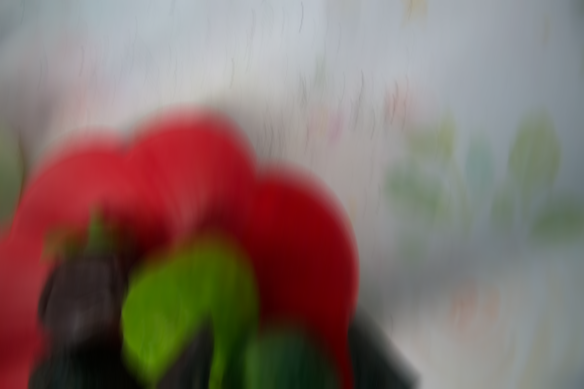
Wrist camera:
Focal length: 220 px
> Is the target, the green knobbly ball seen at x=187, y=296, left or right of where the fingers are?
It's left for the green knobbly ball seen at x=187, y=296.
